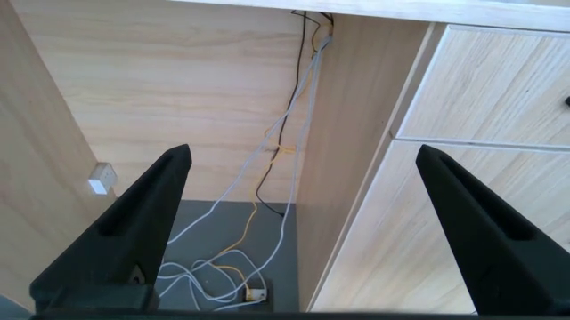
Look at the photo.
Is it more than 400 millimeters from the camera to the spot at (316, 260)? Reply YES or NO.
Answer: YES
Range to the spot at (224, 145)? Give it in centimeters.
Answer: 99 centimeters
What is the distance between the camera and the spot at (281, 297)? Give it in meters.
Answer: 0.99 meters
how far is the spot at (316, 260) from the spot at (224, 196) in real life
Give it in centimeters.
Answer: 55 centimeters
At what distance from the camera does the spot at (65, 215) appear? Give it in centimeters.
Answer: 89 centimeters
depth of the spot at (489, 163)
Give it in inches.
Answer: 14 inches
